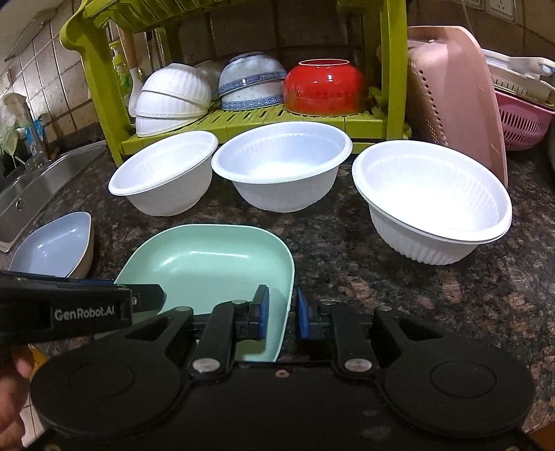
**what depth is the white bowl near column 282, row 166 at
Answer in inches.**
I'd say 11.3 inches.

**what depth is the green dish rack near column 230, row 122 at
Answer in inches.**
I'd say 12.8 inches.

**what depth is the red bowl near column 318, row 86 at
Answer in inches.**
I'd say 11.1 inches.

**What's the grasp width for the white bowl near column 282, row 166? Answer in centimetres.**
Probably around 10.1 centimetres.

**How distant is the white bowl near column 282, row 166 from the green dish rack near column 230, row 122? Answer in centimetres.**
About 10.8 centimetres.

